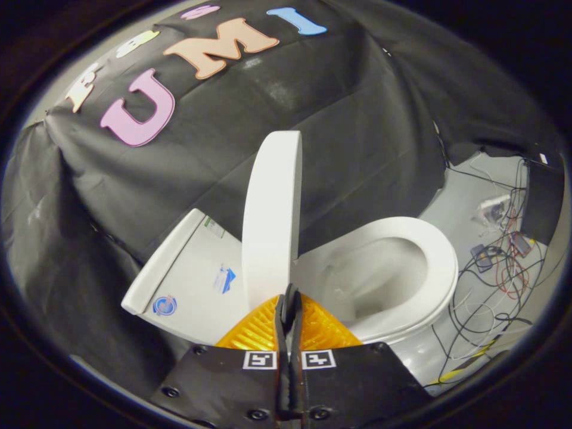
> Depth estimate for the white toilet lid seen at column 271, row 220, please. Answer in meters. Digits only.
0.130
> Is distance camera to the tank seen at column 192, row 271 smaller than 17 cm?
no
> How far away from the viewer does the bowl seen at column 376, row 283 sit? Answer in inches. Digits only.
17.4
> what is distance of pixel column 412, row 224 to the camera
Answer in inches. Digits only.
14.1
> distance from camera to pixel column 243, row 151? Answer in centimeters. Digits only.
62.5
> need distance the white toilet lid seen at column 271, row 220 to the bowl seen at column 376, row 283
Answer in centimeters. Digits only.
44.4
